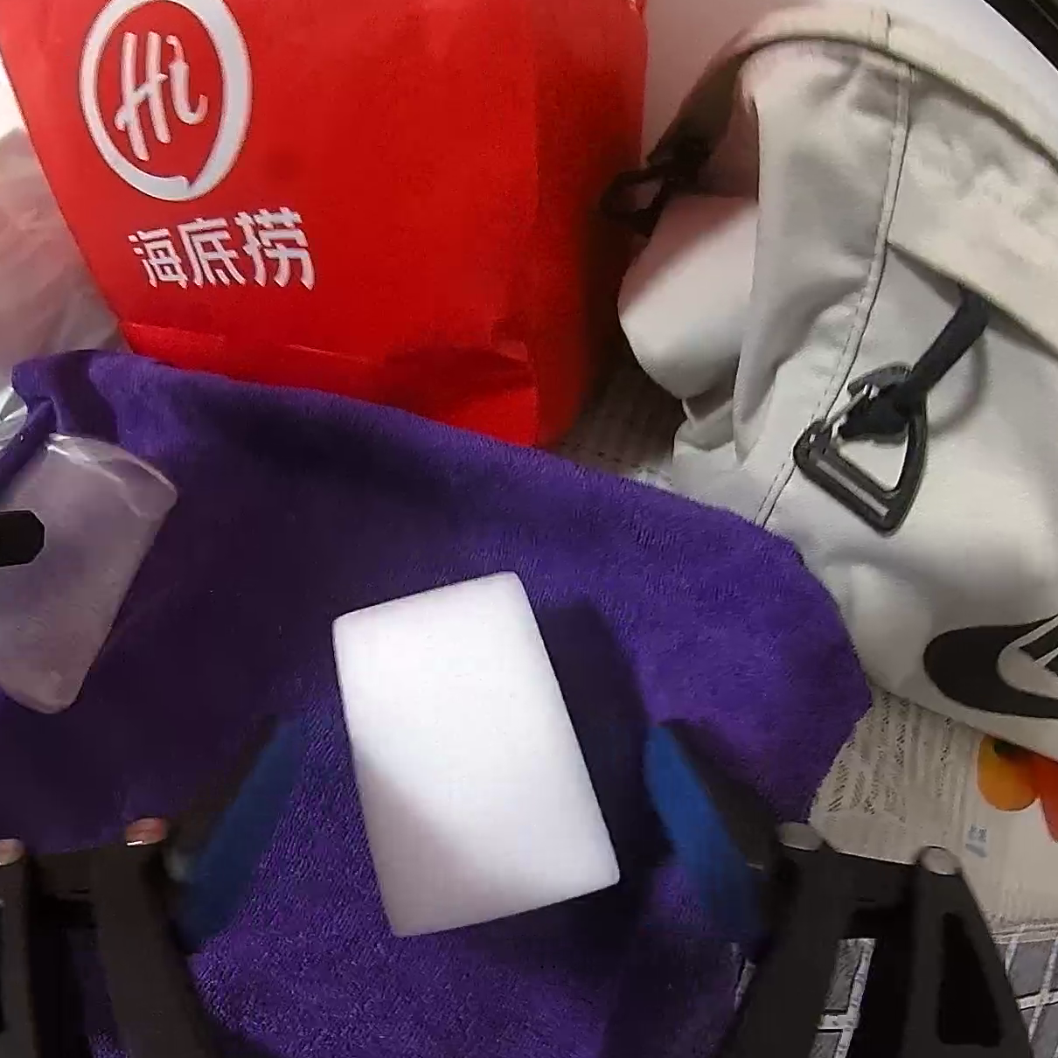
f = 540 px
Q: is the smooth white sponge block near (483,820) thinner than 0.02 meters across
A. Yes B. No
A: B. No
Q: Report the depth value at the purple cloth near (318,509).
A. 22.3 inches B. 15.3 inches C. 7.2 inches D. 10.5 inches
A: C. 7.2 inches
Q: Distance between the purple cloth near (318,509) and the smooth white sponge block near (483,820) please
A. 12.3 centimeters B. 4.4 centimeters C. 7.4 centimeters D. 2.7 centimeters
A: A. 12.3 centimeters
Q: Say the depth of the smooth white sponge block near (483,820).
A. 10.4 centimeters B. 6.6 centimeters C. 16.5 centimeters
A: A. 10.4 centimeters
